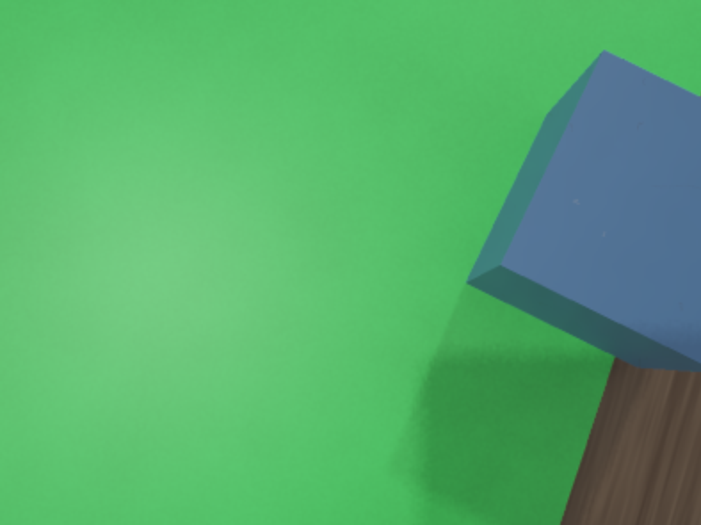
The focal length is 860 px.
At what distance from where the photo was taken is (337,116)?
0.494 feet

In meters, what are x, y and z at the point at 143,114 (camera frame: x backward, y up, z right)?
(-0.150, 0.025, -0.036)

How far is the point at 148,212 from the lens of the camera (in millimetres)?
149

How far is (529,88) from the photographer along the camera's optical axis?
0.497 feet

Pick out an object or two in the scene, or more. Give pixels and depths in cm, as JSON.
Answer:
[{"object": "block", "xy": [644, 219], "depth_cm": 11.6}]

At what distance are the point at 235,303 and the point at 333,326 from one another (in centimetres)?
1.7

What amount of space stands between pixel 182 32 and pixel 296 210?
0.121 feet

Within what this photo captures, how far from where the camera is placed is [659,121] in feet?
0.385

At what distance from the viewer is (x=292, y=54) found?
152mm

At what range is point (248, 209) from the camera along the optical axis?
5.86 inches

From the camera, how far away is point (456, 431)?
0.146 m

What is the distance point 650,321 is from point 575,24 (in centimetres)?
6.3

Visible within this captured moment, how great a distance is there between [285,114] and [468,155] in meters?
0.033

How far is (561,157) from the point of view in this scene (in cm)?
11.7

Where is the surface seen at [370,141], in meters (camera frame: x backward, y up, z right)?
(-0.150, 0.021, 0.004)
